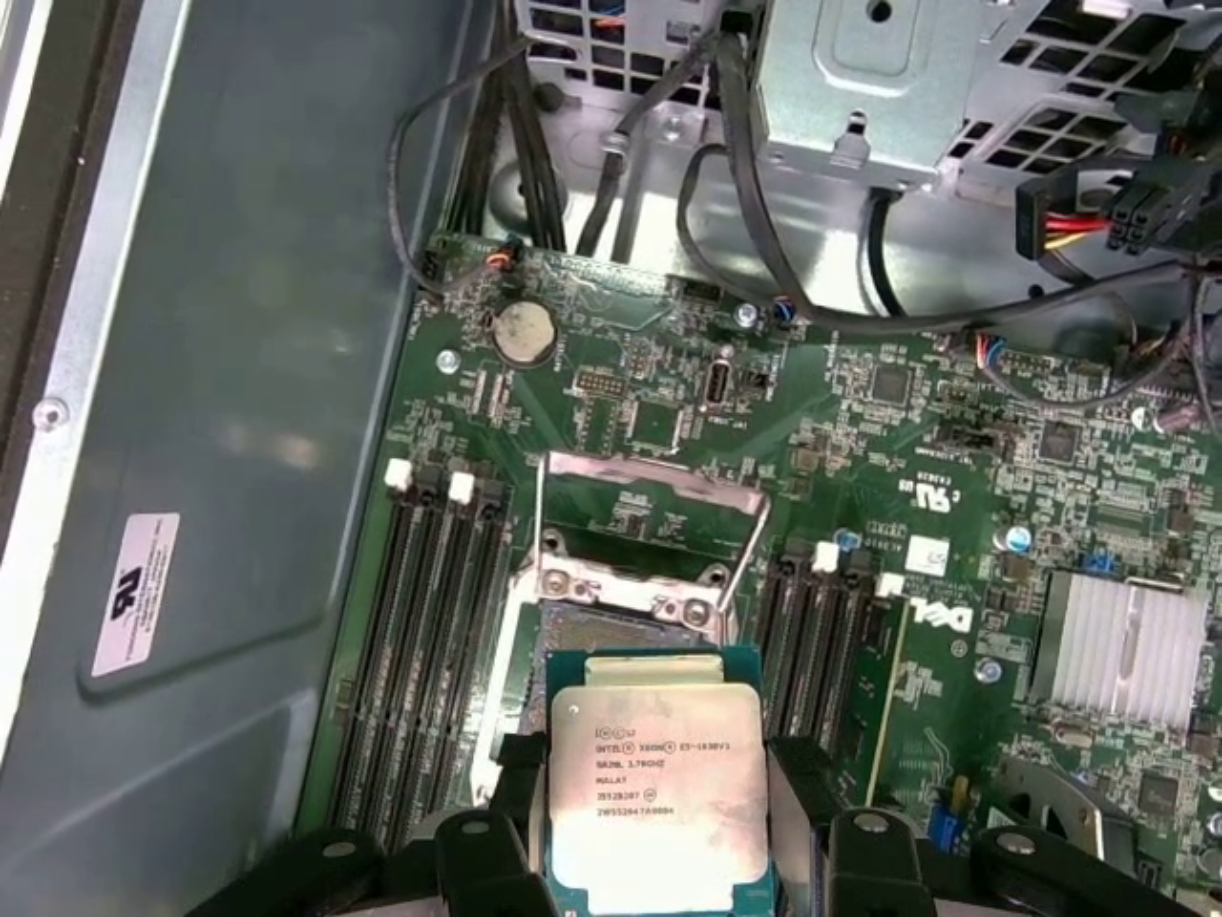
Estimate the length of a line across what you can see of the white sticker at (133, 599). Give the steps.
Actual size ≈ 3.0 cm
Edge pixels: (118, 669), (153, 514)
Apparent size = sqrt((153 - 118)^2 + (669 - 514)^2) = 159 px
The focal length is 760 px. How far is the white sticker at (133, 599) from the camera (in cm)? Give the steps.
Depth = focal length * actual size / apparent size = 760 * 3.0 / 159 = 14.3 cm
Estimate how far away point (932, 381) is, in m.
0.25
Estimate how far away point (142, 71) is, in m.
0.11
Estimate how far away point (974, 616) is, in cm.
24.6
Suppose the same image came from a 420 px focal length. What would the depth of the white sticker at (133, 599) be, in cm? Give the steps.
Depth = focal length * actual size / apparent size = 420 * 3.0 / 159 = 7.9 cm
